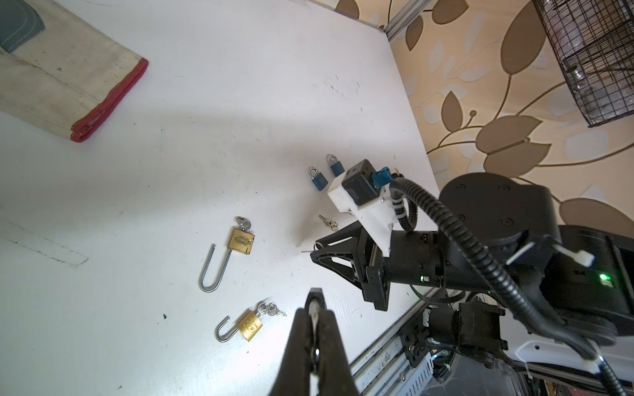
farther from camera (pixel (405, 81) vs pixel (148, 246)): pixel (405, 81)
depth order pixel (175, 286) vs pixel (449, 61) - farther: pixel (449, 61)
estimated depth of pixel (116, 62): 0.27 meters
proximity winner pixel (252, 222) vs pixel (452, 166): pixel (252, 222)
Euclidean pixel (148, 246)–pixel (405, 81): 0.83 meters
